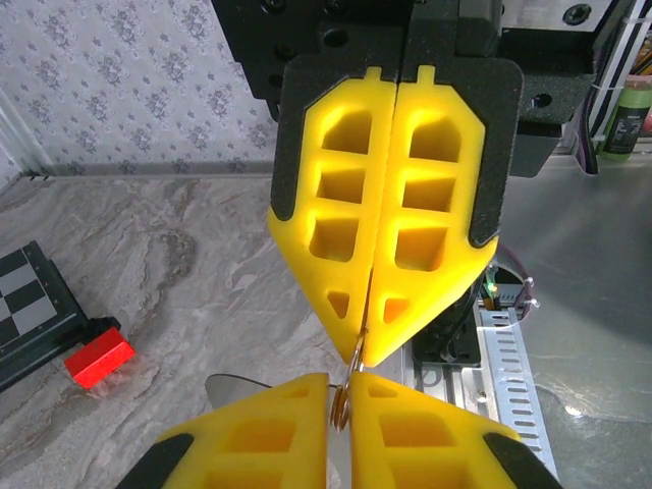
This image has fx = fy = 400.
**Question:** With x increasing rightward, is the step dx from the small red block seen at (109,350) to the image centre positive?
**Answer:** yes

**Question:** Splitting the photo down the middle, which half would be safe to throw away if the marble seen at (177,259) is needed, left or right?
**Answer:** right

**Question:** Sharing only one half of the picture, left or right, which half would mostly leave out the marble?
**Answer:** right

